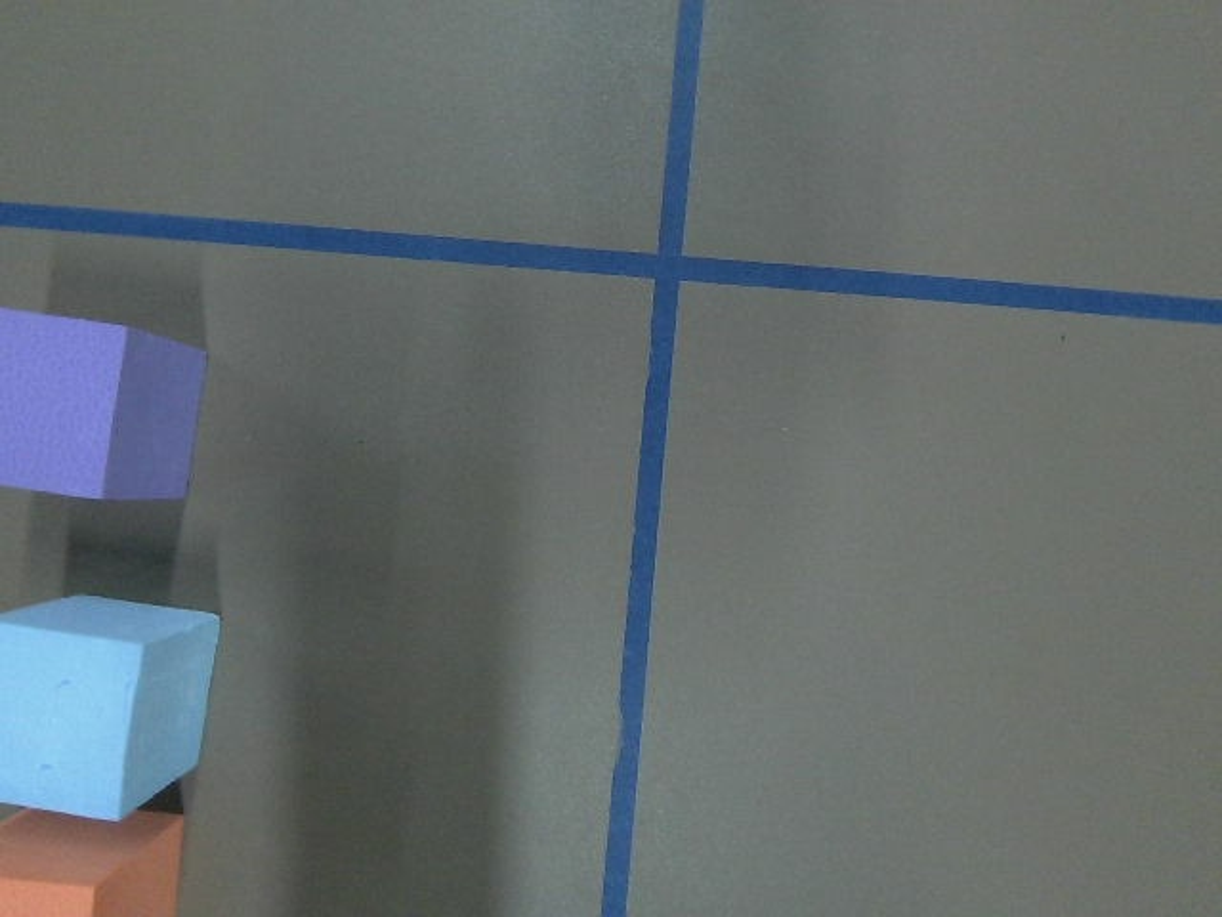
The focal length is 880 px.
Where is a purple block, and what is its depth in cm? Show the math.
Location: (100, 400)
Endpoints: (80, 495), (105, 323)
Size in the image = √((105 − 80)² + (495 − 323)²) = 174 px
Physical size ≈ 5.9 cm
Depth = focal length × physical size ÷ size in the image = 880 × 5.9 ÷ 174 = 29.8 cm
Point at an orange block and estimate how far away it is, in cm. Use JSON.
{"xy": [65, 864], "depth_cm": 30.6}
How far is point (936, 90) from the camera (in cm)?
36.0
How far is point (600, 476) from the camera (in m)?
0.36
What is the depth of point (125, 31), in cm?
36.1
